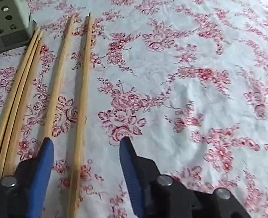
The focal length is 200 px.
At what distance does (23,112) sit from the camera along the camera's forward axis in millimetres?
171

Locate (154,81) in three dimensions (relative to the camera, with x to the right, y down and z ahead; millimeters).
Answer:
(20, -27, 201)

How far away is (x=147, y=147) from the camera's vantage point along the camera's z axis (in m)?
0.163

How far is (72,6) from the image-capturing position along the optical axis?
0.282 m

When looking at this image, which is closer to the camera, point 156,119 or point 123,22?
point 156,119

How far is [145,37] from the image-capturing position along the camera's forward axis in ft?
0.792

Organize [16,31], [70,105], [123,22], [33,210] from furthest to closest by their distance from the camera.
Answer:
[123,22] > [16,31] > [70,105] > [33,210]

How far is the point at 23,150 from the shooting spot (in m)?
0.152

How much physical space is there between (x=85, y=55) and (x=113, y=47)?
36mm

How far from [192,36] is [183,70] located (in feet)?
0.224

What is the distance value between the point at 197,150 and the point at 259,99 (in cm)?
10.3

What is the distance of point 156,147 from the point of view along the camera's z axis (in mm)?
164

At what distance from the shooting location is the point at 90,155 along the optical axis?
0.156 m

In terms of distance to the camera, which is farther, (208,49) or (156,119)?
(208,49)

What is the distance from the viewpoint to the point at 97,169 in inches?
5.93

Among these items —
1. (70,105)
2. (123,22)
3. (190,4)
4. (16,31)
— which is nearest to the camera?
(70,105)

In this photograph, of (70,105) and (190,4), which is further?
(190,4)

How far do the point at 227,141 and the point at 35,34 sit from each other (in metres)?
0.255

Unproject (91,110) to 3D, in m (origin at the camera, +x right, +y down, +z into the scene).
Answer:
(-0.038, 0.001, 0.180)

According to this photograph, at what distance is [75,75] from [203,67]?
0.143m

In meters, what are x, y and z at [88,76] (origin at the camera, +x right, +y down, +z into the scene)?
(-0.047, -0.033, 0.201)

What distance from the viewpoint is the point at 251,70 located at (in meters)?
0.221

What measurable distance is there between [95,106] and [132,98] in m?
0.036
